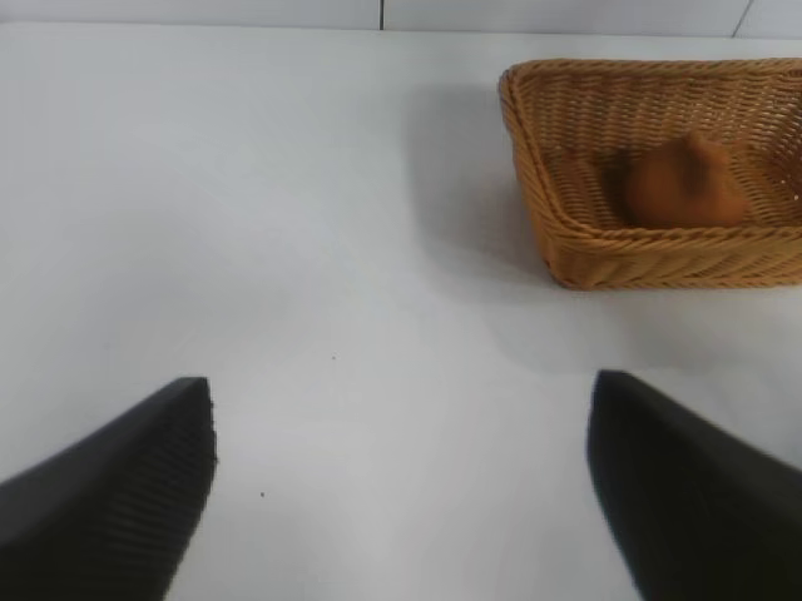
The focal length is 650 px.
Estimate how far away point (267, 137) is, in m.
0.498
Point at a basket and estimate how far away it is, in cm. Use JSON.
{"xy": [664, 261], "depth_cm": 37.1}
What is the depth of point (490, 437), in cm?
33.0
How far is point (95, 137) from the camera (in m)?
0.482
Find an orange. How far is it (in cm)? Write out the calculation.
Pixel: (682, 180)
Edge pixels: (624, 182), (734, 179)
Span in the image = √((734 - 624)² + (182 - 179)²) = 110 px
Real span ≈ 7.1 cm
Depth = focal length × real span / span in the image = 650 × 7.1 / 110 = 42.0 cm
